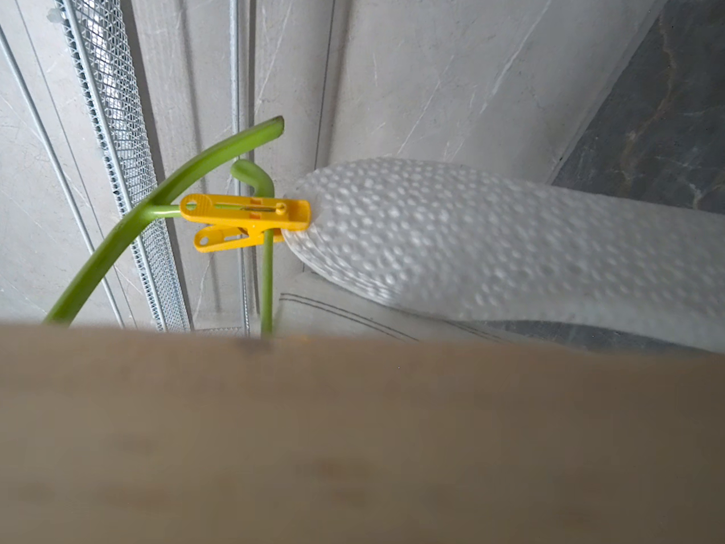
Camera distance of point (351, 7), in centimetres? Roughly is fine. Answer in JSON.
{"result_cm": 30}
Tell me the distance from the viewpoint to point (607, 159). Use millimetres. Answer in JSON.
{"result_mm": 353}
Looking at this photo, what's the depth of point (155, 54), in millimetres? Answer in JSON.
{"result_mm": 290}
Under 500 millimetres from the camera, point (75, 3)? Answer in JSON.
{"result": true}
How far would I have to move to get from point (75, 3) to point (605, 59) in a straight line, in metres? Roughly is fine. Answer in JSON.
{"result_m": 0.40}
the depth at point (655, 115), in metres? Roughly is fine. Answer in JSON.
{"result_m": 0.32}
